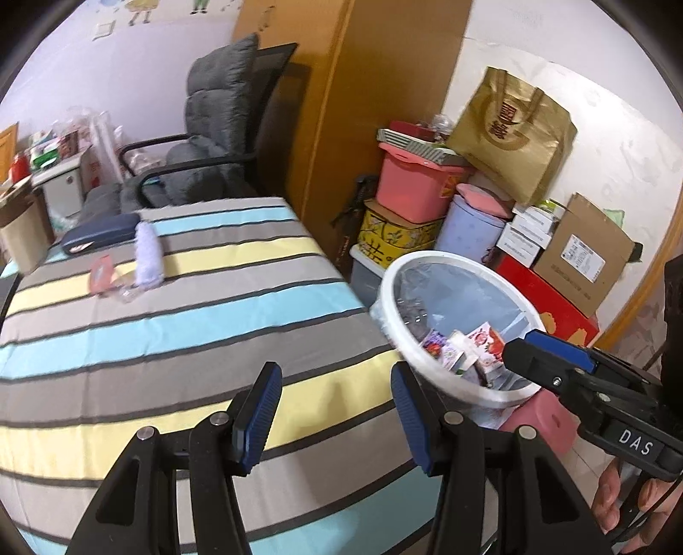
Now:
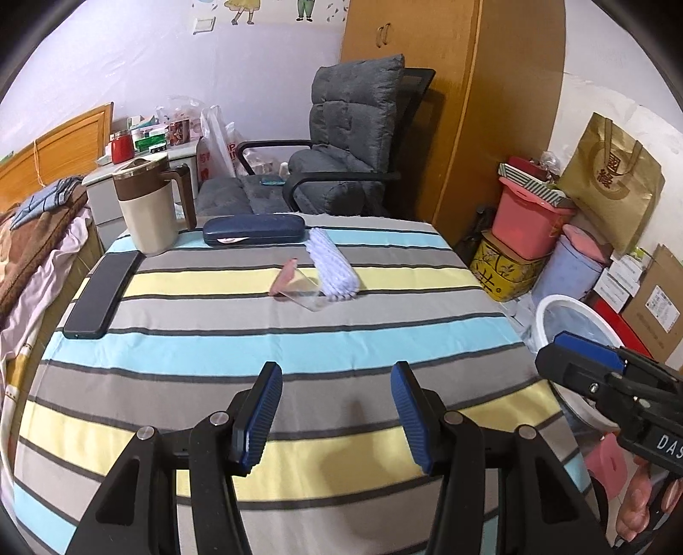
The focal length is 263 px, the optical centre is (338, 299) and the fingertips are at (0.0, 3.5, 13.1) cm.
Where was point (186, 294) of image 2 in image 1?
[42, 305]
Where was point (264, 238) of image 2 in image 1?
[106, 240]
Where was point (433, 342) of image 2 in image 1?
[233, 320]
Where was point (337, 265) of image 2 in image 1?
[145, 256]
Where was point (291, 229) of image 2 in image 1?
[127, 227]
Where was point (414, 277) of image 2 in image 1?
[235, 253]
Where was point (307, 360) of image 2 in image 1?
[111, 350]
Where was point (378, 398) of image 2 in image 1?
[164, 382]
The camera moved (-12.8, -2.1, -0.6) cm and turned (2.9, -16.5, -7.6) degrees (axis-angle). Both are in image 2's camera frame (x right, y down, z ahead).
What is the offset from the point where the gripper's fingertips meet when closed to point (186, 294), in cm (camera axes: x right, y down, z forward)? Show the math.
Same point in image 1: (42, 305)
Lens distortion: too large to triangulate
Estimated depth ≈ 26.0 cm
Right of the camera ≈ -17.1 cm
Down from the camera ≈ -0.5 cm
From the fingertips = (right, down, depth) − fingertips = (-17.1, -0.5, 26.0) − (0.0, 3.5, 13.1) = (-17.1, -4.0, 12.9) cm
Would the fingertips close on that exact spot? no
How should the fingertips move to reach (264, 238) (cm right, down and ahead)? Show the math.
Same point in image 1: (106, 240)
Lens distortion: too large to triangulate
Estimated depth ≈ 34.7 cm
Right of the camera ≈ -10.2 cm
Down from the camera ≈ -8.3 cm
From the fingertips = (right, down, depth) − fingertips = (-10.2, -8.3, 34.7) − (0.0, 3.5, 13.1) = (-10.2, -11.8, 21.6) cm
Would the fingertips close on that exact spot? no
